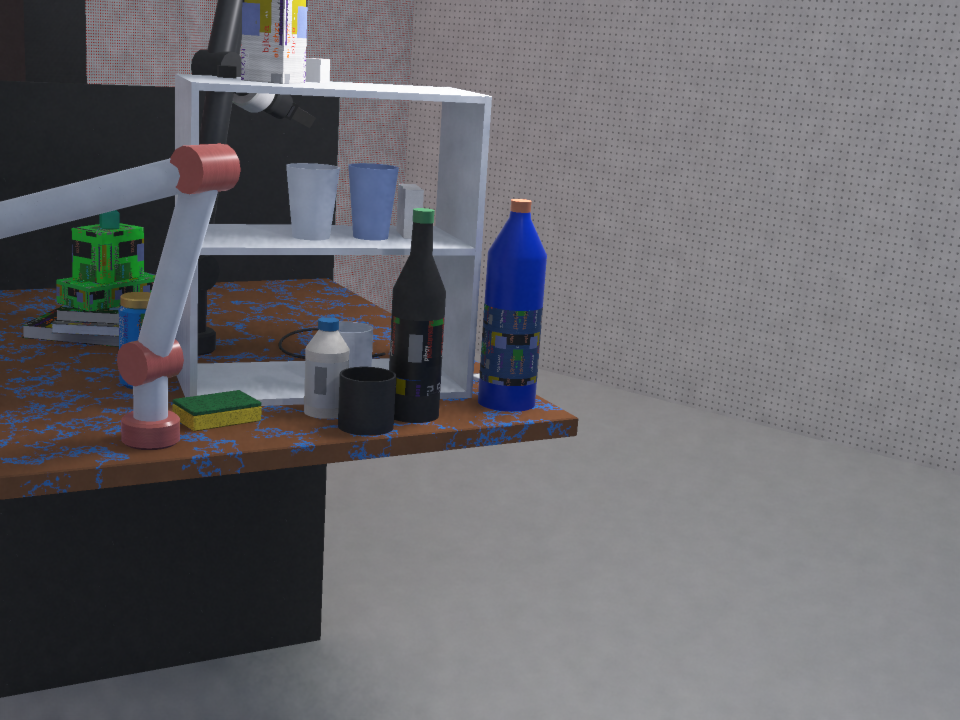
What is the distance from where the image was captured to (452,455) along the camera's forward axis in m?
4.29

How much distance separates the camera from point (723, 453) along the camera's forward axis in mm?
4498

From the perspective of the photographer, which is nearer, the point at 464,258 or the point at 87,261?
the point at 464,258

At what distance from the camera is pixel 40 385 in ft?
6.02

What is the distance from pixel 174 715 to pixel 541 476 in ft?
5.88

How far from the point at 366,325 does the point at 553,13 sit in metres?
3.52

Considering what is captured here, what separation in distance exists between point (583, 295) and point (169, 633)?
2871 millimetres

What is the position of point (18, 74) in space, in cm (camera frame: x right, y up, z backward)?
(-111.6, 69.1, -300.7)

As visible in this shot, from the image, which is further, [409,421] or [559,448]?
[559,448]

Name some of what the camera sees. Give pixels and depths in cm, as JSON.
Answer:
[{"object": "cup", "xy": [372, 199], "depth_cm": 184.3}, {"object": "sponge", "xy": [217, 410], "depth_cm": 169.3}]

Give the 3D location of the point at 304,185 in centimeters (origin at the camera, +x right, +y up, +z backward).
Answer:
(-25.4, 25.3, -180.2)

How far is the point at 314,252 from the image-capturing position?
1775 millimetres

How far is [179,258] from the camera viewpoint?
4.973ft

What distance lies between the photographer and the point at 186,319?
178.3cm

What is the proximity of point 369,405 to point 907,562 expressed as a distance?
8.047 feet

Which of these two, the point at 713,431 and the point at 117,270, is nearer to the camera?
the point at 117,270

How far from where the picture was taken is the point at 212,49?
6.492ft

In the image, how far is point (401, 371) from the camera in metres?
1.76
